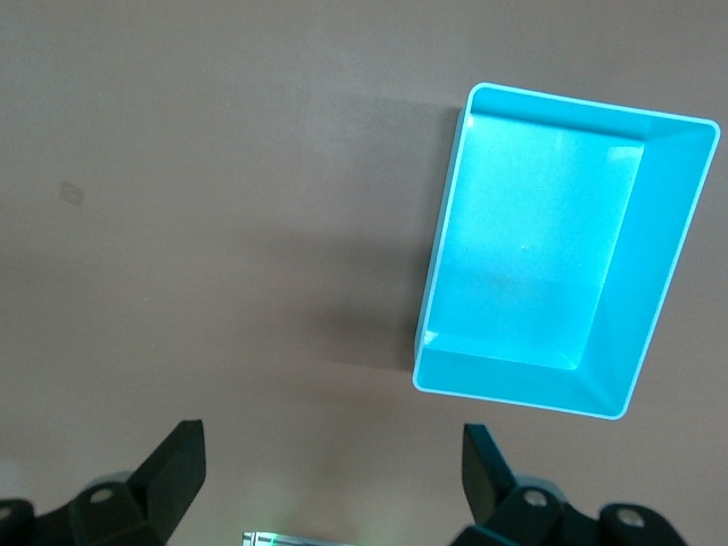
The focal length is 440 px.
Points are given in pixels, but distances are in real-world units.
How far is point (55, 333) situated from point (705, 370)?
2.838ft

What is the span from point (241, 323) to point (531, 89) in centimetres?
45.3

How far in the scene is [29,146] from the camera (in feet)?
1.723

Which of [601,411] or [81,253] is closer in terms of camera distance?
[601,411]

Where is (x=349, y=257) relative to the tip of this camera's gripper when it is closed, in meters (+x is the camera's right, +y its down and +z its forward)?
(-0.010, -0.081, 0.386)

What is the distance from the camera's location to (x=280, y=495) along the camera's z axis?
0.638m

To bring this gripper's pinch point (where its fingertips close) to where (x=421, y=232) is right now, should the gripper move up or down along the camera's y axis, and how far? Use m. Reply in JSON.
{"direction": "up", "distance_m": 0.111}

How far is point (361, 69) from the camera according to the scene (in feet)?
1.633

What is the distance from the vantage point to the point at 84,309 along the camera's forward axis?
57.4 centimetres

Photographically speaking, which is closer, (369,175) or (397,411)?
(369,175)

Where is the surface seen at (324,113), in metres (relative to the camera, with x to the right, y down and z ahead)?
(-0.049, -0.188, 0.510)

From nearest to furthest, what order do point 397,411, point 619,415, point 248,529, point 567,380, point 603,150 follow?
point 619,415, point 603,150, point 567,380, point 397,411, point 248,529

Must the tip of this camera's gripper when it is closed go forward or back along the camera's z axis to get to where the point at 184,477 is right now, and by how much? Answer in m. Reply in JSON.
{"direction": "back", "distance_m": 0.030}

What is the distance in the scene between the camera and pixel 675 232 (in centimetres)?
44.5

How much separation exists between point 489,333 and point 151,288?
44.1 centimetres

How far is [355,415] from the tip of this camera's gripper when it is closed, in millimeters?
459

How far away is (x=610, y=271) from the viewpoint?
0.543 metres

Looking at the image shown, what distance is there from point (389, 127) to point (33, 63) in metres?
0.417

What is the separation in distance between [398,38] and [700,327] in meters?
0.519

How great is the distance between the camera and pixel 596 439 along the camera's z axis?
0.602 metres

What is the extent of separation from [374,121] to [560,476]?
21.42 inches

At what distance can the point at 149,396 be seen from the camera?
60.3 cm

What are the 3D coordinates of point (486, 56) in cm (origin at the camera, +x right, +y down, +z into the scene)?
(13.4, -24.5, 49.1)

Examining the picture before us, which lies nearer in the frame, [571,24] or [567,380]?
[571,24]

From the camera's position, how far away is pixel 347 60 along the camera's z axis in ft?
1.626

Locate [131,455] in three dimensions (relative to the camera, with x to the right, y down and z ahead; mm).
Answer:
(-339, 260, 627)

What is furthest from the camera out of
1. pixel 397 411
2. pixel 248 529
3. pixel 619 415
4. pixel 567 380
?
pixel 248 529
